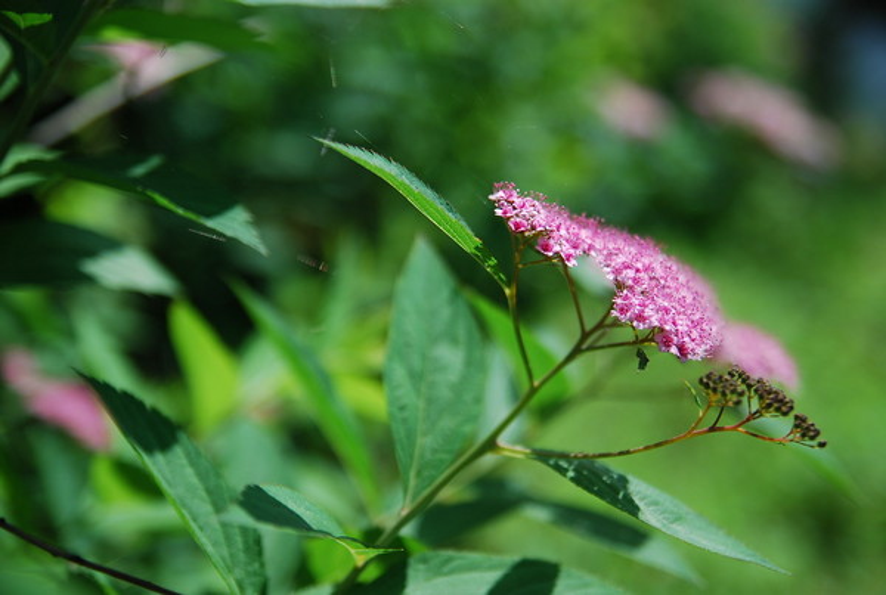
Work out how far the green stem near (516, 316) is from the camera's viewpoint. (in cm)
About 28.4 cm.

